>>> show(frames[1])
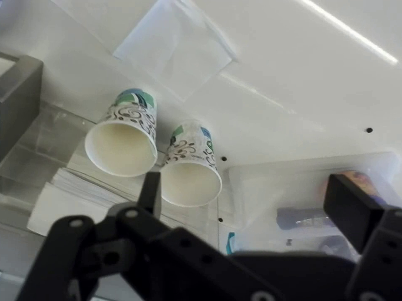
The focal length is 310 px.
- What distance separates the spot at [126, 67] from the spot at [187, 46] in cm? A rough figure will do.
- 9 cm
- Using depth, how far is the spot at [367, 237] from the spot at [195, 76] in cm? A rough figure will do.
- 34 cm
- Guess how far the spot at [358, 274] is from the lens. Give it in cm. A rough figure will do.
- 8 cm
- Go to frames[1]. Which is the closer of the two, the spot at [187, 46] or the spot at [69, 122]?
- the spot at [187, 46]
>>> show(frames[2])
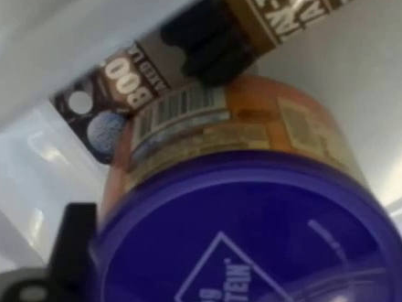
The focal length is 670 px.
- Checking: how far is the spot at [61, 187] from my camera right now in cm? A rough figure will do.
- 25 cm
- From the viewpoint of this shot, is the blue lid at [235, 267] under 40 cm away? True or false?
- true
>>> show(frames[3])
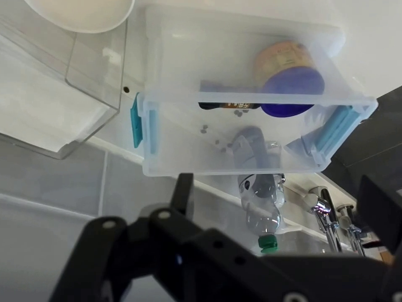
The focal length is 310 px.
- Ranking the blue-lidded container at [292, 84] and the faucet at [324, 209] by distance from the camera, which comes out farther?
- the faucet
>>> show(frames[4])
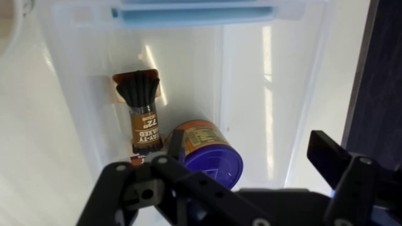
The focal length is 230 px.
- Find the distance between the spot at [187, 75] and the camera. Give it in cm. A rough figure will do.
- 28 cm
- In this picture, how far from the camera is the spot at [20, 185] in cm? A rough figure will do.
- 29 cm
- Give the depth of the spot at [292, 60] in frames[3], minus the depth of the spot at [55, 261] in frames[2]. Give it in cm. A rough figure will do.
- 26 cm
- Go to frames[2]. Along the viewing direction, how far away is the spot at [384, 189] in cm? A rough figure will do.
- 26 cm
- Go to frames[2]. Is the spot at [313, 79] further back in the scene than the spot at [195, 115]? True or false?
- true
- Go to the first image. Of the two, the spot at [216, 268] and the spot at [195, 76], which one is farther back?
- the spot at [195, 76]
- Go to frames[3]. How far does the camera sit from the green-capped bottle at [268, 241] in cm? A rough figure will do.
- 52 cm
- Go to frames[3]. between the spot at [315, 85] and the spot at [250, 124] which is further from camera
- the spot at [250, 124]
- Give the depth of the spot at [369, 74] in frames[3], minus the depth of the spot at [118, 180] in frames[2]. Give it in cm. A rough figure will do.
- 29 cm
